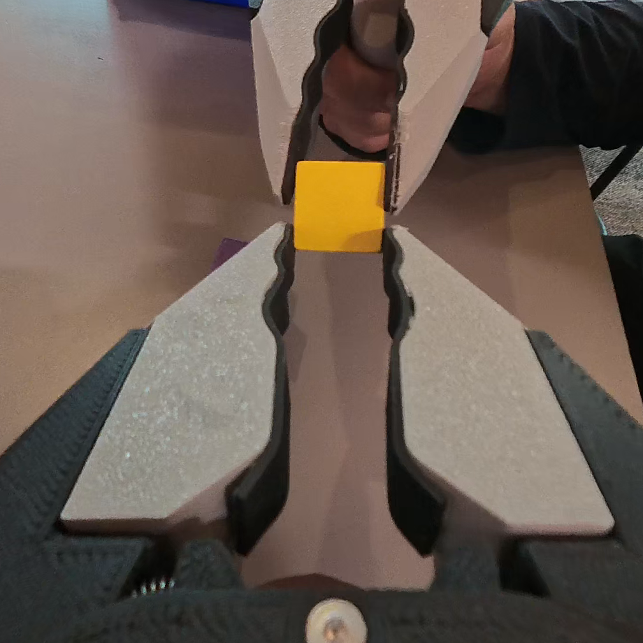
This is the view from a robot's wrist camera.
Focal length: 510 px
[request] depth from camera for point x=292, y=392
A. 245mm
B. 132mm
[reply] A
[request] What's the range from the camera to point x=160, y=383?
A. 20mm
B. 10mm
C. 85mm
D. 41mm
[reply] C
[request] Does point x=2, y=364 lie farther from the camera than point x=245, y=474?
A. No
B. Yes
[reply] B
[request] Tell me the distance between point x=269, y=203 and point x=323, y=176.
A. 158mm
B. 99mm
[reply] A
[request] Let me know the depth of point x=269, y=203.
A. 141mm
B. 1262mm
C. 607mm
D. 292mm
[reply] D
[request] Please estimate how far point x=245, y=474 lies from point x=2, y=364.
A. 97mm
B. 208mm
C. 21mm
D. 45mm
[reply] B
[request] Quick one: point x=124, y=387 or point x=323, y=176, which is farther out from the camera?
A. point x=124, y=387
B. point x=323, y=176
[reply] B
